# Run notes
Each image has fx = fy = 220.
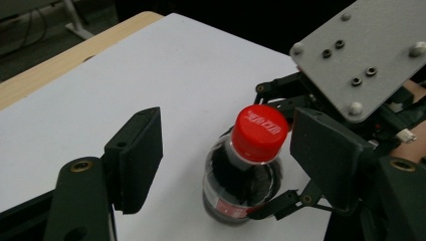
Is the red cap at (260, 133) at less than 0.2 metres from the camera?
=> Yes
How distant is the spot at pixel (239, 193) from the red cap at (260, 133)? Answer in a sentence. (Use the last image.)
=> Measured in 3D, the distance from the red cap at (260, 133) to the spot at pixel (239, 193) is 0.055 metres.
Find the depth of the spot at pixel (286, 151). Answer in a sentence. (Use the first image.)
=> The spot at pixel (286, 151) has a depth from the camera of 0.336 metres.
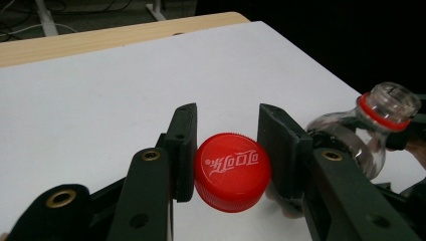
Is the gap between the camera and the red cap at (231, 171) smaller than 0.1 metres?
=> Yes
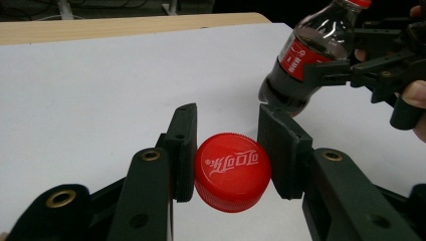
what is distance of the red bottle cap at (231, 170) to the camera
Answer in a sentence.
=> Relative to the camera, the red bottle cap at (231, 170) sits at a depth of 0.086 metres.
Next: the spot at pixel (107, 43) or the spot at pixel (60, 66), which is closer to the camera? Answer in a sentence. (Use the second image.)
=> Weighing the spot at pixel (107, 43) against the spot at pixel (60, 66) for camera distance, the nearer is the spot at pixel (60, 66).
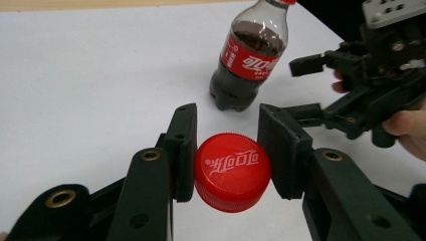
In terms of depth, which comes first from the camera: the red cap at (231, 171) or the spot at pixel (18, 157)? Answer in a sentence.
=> In the comparison between the red cap at (231, 171) and the spot at pixel (18, 157), the closer to the camera is the red cap at (231, 171).
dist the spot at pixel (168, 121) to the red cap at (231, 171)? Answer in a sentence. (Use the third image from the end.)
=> The estimated distance from the red cap at (231, 171) to the spot at pixel (168, 121) is 0.244 metres.
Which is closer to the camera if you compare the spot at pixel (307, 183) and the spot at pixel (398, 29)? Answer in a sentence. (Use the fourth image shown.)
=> Checking the spot at pixel (307, 183) against the spot at pixel (398, 29), the one with less depth is the spot at pixel (307, 183).
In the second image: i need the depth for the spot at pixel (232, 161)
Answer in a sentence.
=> The estimated depth of the spot at pixel (232, 161) from the camera is 0.089 metres.
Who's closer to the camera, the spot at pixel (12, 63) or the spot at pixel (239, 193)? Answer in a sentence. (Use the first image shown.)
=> Of the two, the spot at pixel (12, 63) and the spot at pixel (239, 193), the one nearest the camera is the spot at pixel (239, 193).
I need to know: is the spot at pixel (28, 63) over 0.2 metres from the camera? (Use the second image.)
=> Yes
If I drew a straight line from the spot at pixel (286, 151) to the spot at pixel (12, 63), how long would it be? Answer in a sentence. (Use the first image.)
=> distance from the spot at pixel (286, 151) to the spot at pixel (12, 63) is roughly 1.634 metres
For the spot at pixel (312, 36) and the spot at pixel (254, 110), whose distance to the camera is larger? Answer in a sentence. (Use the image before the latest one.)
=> Of the spot at pixel (312, 36) and the spot at pixel (254, 110), the one farther from the camera is the spot at pixel (254, 110).
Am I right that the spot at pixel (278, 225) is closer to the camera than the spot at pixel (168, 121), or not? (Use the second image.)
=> Yes
